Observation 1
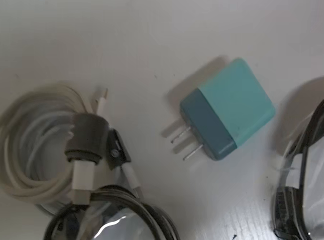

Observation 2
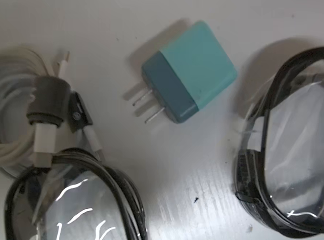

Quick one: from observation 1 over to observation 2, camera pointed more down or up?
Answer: down
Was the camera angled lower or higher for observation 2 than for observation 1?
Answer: lower
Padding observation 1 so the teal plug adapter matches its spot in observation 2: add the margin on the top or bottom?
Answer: bottom
